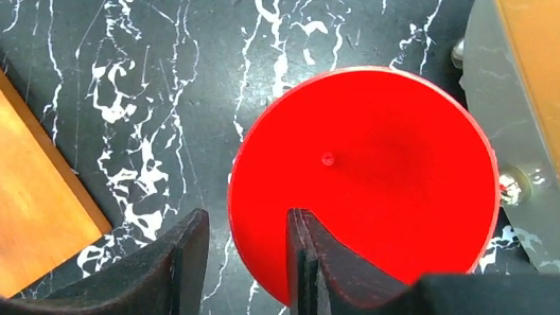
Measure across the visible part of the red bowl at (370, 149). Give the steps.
Real size ≈ 8.8 cm
Edge pixels: (228, 201), (494, 157)
Apparent size = √((494 − 228)² + (201 − 157)²) = 270 px
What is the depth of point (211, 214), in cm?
29.9
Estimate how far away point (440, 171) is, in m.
0.146
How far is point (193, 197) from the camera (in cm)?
29.9
